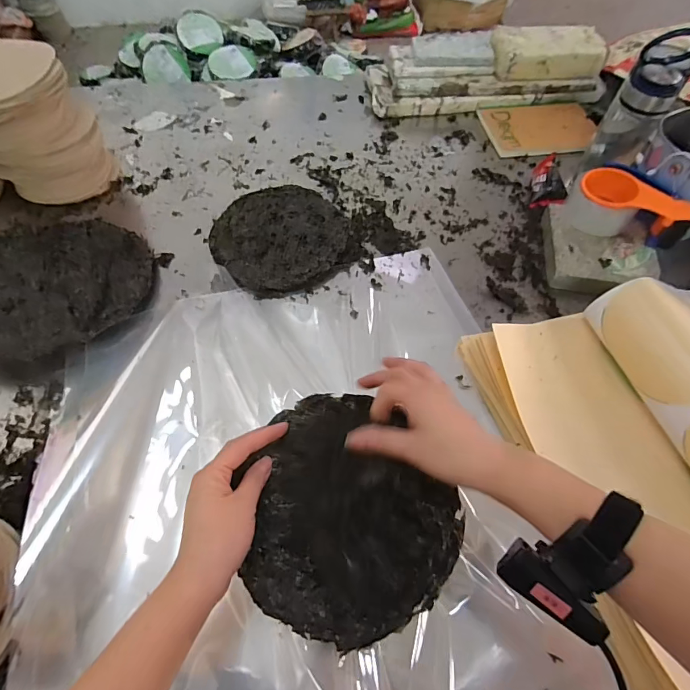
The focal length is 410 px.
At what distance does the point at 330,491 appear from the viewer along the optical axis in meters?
0.35

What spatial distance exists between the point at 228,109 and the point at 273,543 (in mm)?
796

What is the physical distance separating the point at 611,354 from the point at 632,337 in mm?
31

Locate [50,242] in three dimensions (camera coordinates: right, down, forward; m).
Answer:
(-0.400, -0.139, 0.558)

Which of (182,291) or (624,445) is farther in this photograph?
(182,291)

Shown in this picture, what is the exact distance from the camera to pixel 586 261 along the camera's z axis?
0.58 metres

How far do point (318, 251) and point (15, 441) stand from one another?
434mm

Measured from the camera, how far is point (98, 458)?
1.448 feet

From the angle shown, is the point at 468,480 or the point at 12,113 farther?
the point at 12,113

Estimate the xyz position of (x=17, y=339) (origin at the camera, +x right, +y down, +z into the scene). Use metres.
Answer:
(-0.392, -0.007, 0.492)

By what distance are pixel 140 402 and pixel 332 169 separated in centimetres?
50.1

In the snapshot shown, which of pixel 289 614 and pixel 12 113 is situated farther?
pixel 12 113

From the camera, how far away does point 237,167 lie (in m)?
0.72

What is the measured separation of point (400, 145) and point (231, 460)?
0.66 metres

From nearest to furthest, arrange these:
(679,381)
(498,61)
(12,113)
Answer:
(679,381), (12,113), (498,61)

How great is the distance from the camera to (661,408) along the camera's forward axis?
1.510 feet

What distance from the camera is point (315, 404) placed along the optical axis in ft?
1.32

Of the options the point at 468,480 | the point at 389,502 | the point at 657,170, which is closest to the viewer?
the point at 468,480

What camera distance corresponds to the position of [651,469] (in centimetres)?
44.6

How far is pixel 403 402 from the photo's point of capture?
35.5cm

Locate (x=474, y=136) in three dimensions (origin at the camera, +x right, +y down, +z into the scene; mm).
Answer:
(246, -397, 781)

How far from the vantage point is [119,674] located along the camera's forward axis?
0.793 ft

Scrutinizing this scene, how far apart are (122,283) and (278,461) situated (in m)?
0.36
